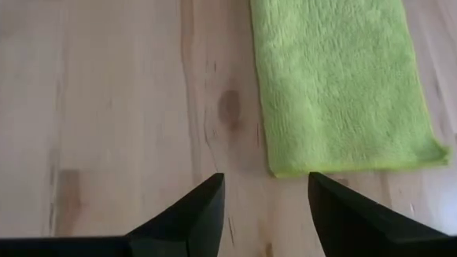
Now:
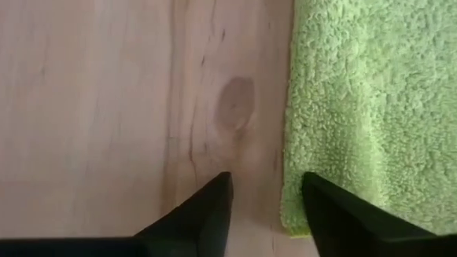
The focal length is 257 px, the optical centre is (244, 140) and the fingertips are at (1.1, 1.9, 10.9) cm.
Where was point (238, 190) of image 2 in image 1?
[239, 157]
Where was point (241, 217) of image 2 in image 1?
[242, 173]
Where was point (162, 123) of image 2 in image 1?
[187, 125]
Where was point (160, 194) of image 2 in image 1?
[191, 166]
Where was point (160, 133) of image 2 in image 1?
[185, 130]
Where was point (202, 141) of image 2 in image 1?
[212, 130]
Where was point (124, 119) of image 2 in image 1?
[164, 126]
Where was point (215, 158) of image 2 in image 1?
[222, 139]
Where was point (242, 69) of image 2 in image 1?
[230, 86]
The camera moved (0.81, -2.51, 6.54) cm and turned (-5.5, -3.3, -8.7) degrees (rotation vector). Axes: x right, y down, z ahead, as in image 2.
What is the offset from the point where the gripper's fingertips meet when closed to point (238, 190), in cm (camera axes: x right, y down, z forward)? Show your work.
Same point in image 1: (239, 157)
Lens distortion: small
Without the rotation = (239, 157) rotated by (5.5, 3.3, 8.7) degrees = (253, 133)
Disparity in y = 133 - 190 = -57 px
Pixels from centre = 133 - 140 = -7 px
Depth = (focal length · move down - pixels from centre · move ahead) / disparity = (257 · (-2.51) - (-7) · 6.54) / (-57) = (-645.07 - (-45.78)) / (-57) = -599.29 / (-57) = 10.5 cm
Right of the camera = (x - centre x) · depth / focal length = (238 - 244) · 10.5 / 257 = -0.2 cm
Down from the camera = (y - centre y) · depth / focal length = (190 - 140) · 10.5 / 257 = 2.0 cm
From the fingertips = (right, down, depth) - fingertips = (-0.2, 2.0, 10.5) - (1.1, 1.9, 10.9) = (-1.3, 0.1, -0.4) cm
Between the fingers? yes
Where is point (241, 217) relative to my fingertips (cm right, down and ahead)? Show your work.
Same point in image 1: (242, 173)
Lens distortion: small
Without the rotation = (242, 173) rotated by (5.5, 3.3, 8.7) degrees = (254, 149)
Disparity in y = 149 - 217 = -68 px
Pixels from centre = 149 - 140 = 9 px
Depth = (focal length · move down - pixels from centre · move ahead) / disparity = (257 · (-2.51) - 9 · 6.54) / (-68) = (-645.07 - 58.86) / (-68) = -703.93 / (-68) = 10.4 cm
Right of the camera = (x - centre x) · depth / focal length = (241 - 244) · 10.4 / 257 = -0.1 cm
Down from the camera = (y - centre y) · depth / focal length = (217 - 140) · 10.4 / 257 = 3.1 cm
From the fingertips = (right, down, depth) - fingertips = (-0.1, 3.1, 10.4) - (1.1, 1.9, 10.9) = (-1.2, 1.2, -0.5) cm
Between the fingers? maybe
